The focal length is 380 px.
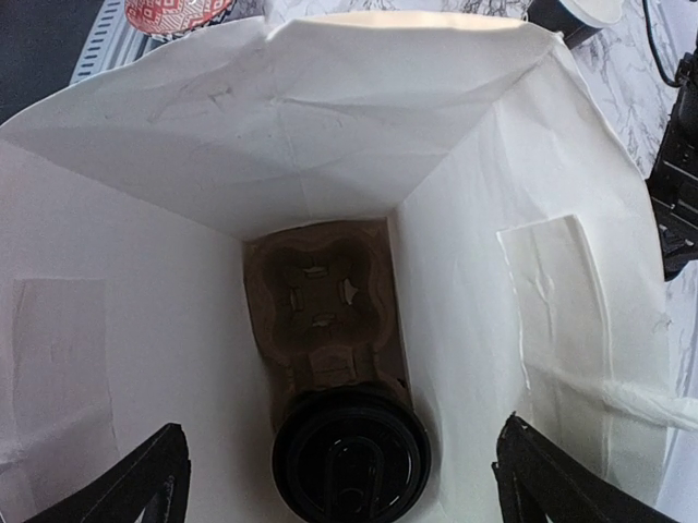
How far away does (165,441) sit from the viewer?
0.081 metres

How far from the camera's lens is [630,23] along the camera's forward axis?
1.245ft

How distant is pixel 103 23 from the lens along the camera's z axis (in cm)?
31.5

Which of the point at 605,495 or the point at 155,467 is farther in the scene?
the point at 155,467

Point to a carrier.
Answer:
(322, 294)

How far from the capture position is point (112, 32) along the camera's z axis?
315 mm

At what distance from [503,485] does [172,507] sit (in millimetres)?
92

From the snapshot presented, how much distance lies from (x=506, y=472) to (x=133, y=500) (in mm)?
95

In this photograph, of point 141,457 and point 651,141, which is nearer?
point 141,457

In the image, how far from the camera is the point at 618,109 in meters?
0.362

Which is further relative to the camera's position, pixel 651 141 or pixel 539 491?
pixel 651 141

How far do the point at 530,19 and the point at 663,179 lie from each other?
0.876ft

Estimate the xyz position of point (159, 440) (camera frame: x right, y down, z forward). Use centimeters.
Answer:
(-4.5, 4.6, 8.0)

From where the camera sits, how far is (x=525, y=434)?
80 mm

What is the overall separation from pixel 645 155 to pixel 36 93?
74.7cm

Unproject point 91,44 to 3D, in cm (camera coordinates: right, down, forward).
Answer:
(-28.2, -24.4, 31.3)

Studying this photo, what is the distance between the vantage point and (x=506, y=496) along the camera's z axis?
8.4 cm

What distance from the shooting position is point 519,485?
3.12 inches
